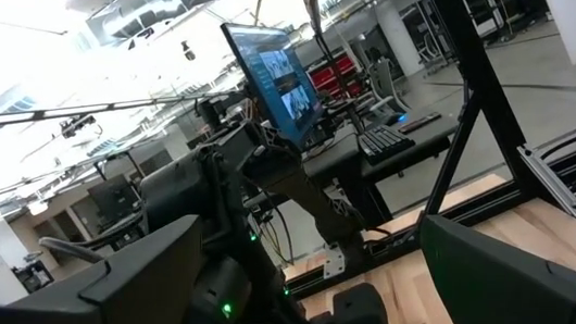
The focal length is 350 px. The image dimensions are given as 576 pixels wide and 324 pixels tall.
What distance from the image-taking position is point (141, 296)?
0.07m

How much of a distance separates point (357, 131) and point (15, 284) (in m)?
5.45

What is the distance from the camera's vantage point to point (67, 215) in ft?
16.30

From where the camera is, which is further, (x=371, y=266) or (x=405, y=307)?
(x=371, y=266)

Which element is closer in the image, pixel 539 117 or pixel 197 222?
pixel 197 222

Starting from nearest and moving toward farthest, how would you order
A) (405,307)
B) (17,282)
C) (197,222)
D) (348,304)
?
(197,222) → (348,304) → (405,307) → (17,282)

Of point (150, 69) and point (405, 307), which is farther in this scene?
point (150, 69)

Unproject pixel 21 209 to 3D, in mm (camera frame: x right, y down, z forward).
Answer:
(-3811, 675, 4890)

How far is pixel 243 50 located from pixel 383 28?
15.771ft

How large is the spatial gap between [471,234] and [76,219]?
5.80 metres

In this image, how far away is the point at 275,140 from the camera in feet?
1.69

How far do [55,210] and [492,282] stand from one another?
5.97 metres

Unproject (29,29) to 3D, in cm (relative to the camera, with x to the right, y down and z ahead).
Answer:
(-249.6, -127.6, 333.7)

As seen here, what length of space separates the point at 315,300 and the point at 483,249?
70.8cm

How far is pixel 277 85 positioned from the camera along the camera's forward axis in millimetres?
1189

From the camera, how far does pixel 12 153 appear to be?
471.3cm

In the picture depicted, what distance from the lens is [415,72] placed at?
536.4cm

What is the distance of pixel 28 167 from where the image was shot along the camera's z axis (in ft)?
15.81

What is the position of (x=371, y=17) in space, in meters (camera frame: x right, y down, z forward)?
(1.240, -2.155, 5.309)

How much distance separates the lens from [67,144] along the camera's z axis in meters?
4.88

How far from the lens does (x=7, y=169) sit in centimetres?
474.2

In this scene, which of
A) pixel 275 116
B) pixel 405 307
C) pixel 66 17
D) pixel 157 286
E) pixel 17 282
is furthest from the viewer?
pixel 17 282

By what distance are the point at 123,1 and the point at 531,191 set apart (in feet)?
13.74
